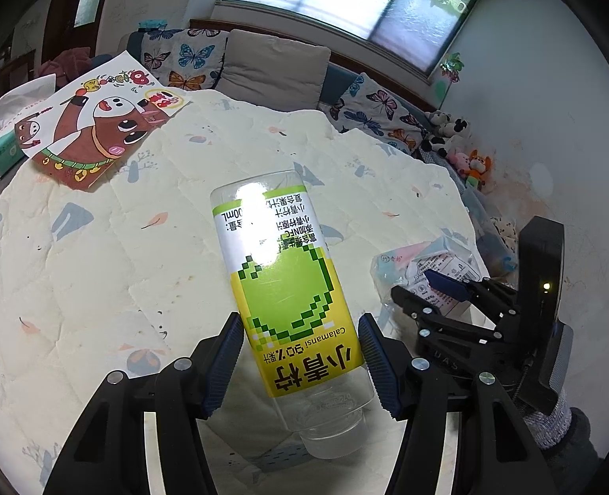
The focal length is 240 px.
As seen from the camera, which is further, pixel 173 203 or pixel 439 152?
pixel 439 152

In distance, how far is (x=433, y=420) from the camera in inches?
1.85

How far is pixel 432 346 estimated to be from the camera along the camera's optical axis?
13.2cm

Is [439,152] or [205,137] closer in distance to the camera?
[205,137]

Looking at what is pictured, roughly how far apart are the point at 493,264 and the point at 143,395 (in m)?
1.165

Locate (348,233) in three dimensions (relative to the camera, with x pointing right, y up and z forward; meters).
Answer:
(0.049, 0.015, 0.266)

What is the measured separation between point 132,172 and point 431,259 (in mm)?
324

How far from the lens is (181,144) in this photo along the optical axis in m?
0.256

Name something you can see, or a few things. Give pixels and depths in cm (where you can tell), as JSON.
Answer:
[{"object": "cream quilt", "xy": [123, 244], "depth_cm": 16.0}, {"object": "empty clear plastic bottle", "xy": [284, 288]}, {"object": "tissue box", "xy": [4, 149]}, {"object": "cartoon cow poster", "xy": [91, 134]}, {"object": "plastic bag", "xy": [423, 264], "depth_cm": 21.3}]

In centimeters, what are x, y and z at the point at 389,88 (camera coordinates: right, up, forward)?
(65.5, 122.2, 149.6)

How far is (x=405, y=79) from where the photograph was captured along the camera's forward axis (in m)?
1.694

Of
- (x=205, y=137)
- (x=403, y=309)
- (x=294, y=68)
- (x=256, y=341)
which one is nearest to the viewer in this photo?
(x=256, y=341)

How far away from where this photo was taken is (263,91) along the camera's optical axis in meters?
1.129

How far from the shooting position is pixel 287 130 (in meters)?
0.365

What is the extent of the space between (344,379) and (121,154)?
1.013 ft

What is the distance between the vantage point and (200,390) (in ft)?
0.208

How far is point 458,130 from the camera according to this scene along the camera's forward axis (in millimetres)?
1231

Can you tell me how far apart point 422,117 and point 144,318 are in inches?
71.82
